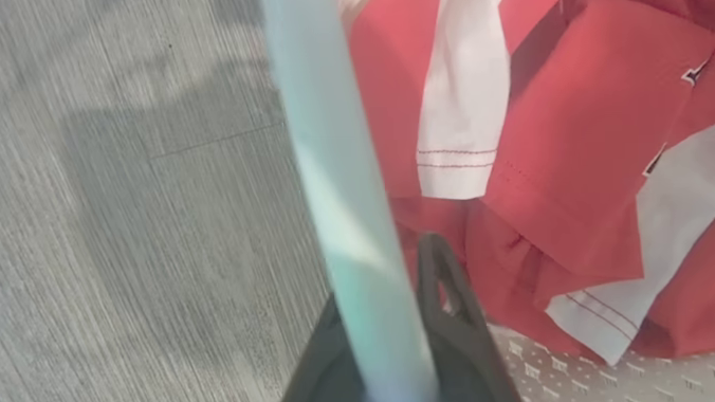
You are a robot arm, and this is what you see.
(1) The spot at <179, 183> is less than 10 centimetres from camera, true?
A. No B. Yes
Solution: A.
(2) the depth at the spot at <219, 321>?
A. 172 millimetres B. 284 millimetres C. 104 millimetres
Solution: B.
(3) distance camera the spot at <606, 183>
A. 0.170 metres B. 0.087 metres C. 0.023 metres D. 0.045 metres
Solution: A.
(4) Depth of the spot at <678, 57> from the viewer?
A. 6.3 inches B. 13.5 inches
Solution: A.
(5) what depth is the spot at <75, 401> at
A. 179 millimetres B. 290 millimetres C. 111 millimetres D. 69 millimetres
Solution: B.
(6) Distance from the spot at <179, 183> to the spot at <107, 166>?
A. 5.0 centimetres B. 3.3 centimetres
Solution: B.
